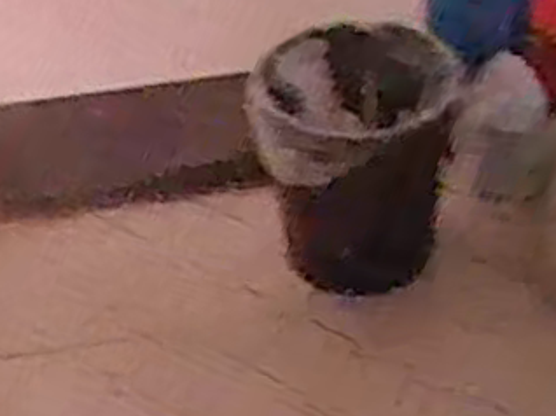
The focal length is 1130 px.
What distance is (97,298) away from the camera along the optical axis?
1380 mm

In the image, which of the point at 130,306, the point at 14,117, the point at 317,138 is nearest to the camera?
the point at 317,138

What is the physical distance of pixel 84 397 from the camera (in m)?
1.258

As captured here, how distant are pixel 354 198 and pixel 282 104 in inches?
5.86

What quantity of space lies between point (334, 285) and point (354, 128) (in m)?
0.196

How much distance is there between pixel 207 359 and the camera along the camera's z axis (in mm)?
1289

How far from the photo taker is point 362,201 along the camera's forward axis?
4.229 ft

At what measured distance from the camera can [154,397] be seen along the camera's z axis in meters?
1.249

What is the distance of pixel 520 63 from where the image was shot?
1315 millimetres

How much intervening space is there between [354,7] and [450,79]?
2.640 feet

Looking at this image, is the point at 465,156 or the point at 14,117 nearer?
the point at 465,156

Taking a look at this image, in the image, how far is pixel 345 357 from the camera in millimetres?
1280

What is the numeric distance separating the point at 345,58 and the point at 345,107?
53 mm

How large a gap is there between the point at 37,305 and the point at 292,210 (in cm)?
34.5

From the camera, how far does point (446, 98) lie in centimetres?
130.5

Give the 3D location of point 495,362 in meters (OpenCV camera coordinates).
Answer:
(0.240, 0.171, 1.249)

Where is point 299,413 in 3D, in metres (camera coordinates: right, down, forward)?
(0.024, 0.224, 1.229)

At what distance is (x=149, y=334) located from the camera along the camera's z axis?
1322 millimetres

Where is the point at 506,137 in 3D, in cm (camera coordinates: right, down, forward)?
(26.0, -8.0, 130.5)

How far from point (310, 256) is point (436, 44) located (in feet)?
0.924

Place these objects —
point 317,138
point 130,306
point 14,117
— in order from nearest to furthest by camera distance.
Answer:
point 317,138 → point 130,306 → point 14,117

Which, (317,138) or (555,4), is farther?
(555,4)
